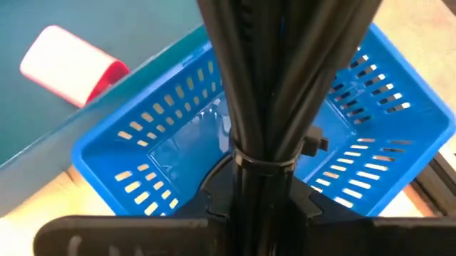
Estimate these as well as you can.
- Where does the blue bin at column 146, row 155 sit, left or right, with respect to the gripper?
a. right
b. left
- b.
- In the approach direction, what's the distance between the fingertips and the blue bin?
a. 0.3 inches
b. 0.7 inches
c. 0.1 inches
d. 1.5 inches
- d.
